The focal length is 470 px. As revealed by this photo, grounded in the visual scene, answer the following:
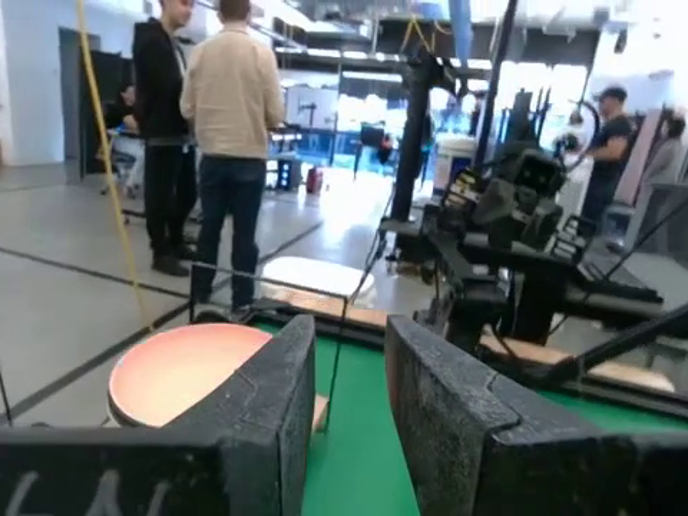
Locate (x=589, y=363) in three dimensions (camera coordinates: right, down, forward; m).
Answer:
(0.381, 0.164, 0.746)

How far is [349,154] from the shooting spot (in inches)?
213.95

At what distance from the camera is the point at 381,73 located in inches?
207.65

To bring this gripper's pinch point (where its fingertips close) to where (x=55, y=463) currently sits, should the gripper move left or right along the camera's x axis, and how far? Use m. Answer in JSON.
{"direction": "left", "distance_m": 0.024}

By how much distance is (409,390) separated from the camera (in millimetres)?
91

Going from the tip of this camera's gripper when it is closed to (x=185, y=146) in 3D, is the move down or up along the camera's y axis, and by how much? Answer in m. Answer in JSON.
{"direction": "up", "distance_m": 0.769}

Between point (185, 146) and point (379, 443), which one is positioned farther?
point (185, 146)

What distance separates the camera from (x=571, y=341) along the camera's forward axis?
1.04m

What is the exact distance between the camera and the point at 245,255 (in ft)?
9.21

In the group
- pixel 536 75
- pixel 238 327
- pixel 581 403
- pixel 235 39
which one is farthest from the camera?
pixel 536 75

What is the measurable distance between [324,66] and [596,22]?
2850mm

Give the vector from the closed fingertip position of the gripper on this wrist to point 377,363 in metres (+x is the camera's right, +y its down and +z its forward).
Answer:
(0.051, 0.153, 0.656)

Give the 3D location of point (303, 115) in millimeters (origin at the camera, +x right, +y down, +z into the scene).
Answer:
(-495, -1693, 5508)

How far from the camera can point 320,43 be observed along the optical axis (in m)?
5.50

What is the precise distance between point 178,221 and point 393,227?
255.0 centimetres

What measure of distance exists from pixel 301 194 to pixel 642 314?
4.94 m

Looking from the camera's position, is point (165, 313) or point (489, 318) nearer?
point (489, 318)

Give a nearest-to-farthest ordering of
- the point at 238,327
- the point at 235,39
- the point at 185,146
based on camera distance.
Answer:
the point at 238,327, the point at 235,39, the point at 185,146

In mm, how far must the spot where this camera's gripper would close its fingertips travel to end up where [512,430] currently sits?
54

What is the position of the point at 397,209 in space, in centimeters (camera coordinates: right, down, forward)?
(13.4, -12.2, 120.0)

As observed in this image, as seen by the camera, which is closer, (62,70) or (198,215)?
(198,215)

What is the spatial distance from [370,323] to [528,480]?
81.8 cm

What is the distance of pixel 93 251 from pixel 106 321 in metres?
1.16

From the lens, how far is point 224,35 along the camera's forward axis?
92.63 inches

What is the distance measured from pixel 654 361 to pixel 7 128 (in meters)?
6.84

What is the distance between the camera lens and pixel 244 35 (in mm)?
2349

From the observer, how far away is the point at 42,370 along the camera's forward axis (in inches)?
78.32
